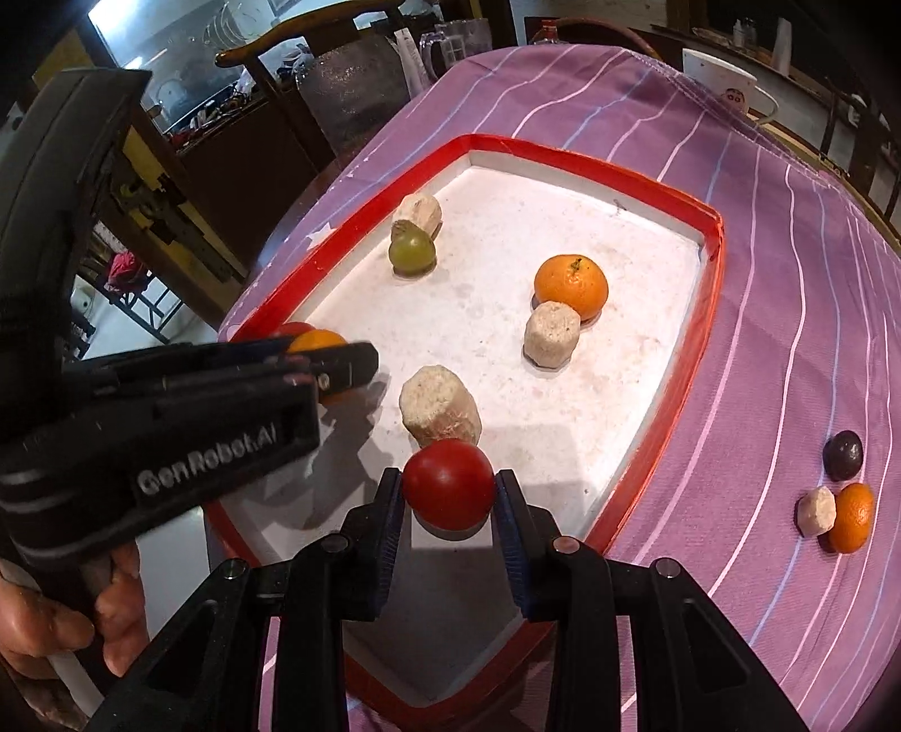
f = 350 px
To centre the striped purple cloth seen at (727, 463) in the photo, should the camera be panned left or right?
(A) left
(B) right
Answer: B
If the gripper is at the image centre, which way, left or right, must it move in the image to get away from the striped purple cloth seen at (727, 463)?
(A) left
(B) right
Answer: A
